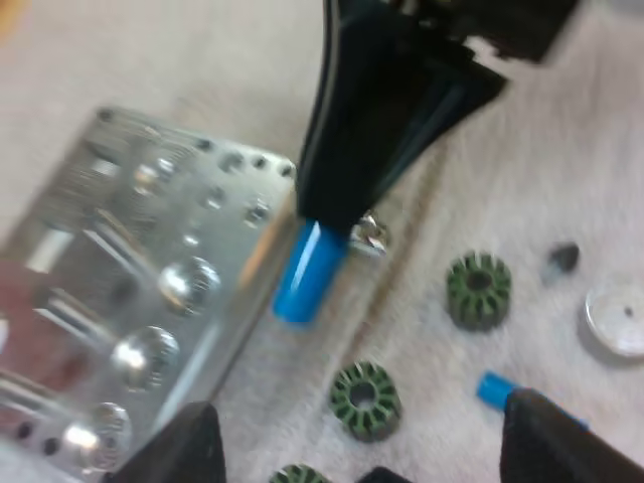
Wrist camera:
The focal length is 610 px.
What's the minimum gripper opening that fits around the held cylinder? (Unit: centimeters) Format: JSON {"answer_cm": 1.5}
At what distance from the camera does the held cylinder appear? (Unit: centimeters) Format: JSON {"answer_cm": 19.8}
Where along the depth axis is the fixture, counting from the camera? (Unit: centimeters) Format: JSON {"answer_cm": 39.0}
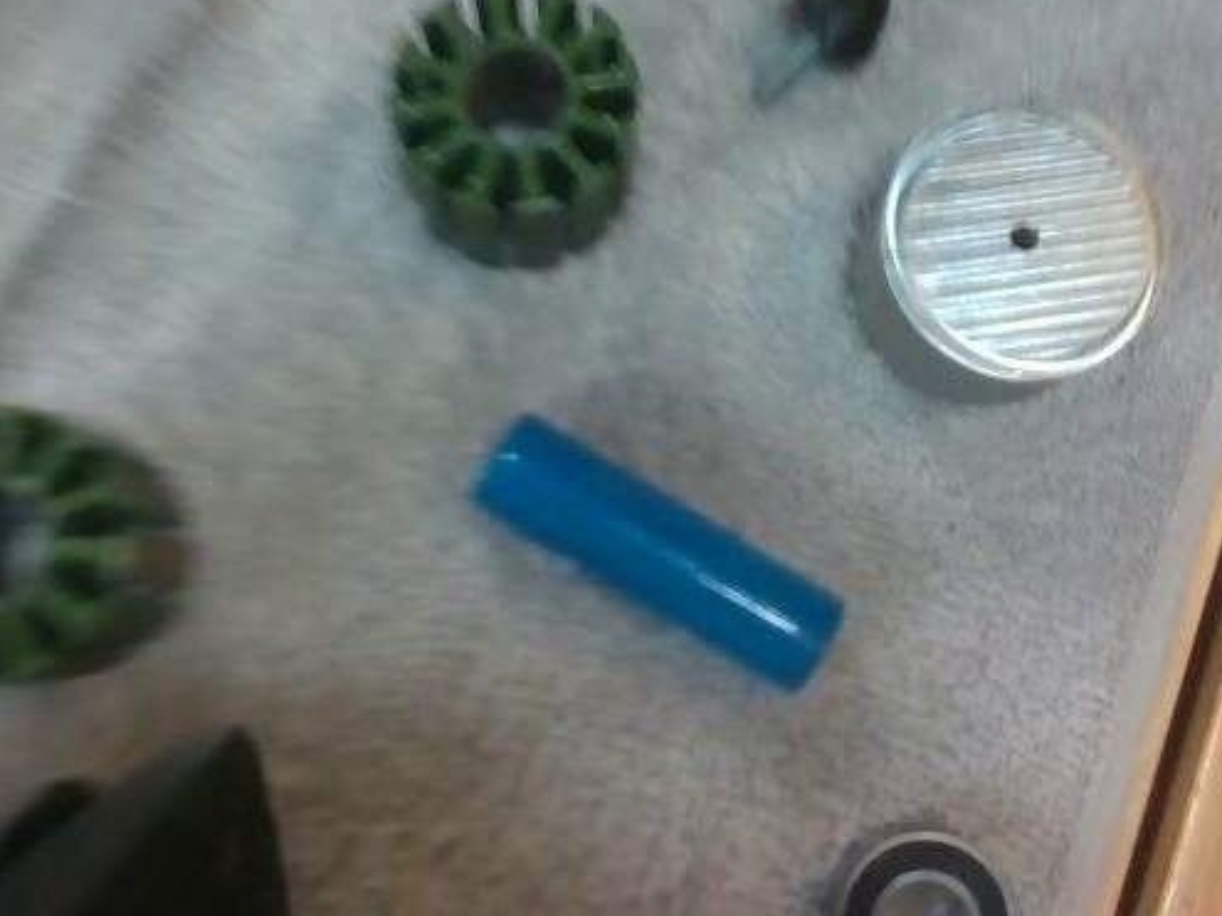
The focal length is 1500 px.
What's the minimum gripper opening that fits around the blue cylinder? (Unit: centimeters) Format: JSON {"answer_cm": 1.7}
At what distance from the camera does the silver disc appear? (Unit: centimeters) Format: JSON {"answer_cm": 24.3}
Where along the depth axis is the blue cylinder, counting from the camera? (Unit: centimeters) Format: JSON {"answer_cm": 23.5}
